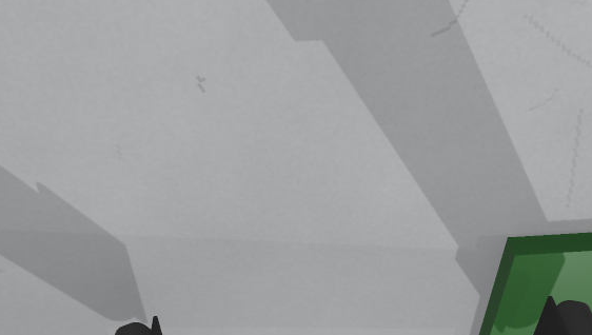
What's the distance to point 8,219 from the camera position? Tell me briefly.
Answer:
Looks like 0.097 metres.
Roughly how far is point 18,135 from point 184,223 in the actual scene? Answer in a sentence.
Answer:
My estimate is 0.029 metres.
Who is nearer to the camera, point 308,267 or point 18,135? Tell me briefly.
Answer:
Point 18,135, it seems.
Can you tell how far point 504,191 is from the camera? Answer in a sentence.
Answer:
It's roughly 0.098 metres from the lens.
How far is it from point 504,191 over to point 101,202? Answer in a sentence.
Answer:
That's roughly 0.065 metres.
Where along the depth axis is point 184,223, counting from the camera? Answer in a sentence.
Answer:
I'd estimate 0.100 metres.
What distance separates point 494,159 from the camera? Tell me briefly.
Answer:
Looks like 0.094 metres.
